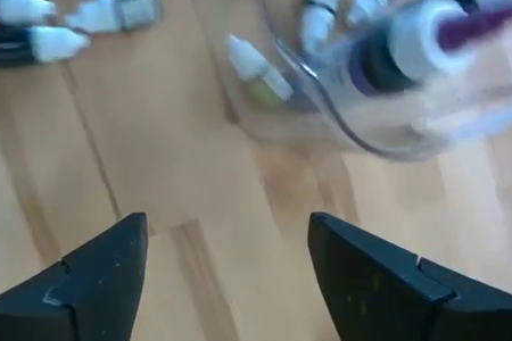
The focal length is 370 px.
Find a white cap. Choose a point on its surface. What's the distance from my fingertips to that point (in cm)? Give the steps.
Where the fingertips would meet: at (238, 235), depth ≈ 10.9 cm
White cap: at (58, 42), depth ≈ 18.6 cm
Forward = object depth - fingertip depth = 18.6 - 10.9 = 7.7 cm
Right of the fingertips ≈ -8.3 cm
Down from the fingertips ≈ -8.4 cm
Distance = √(forward² + right² + down²) = √(7.7² + (-8.3)² + (-8.4)²) = 14.1 cm
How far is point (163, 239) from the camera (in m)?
0.212
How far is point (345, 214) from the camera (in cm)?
24.2
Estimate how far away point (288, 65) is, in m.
0.230
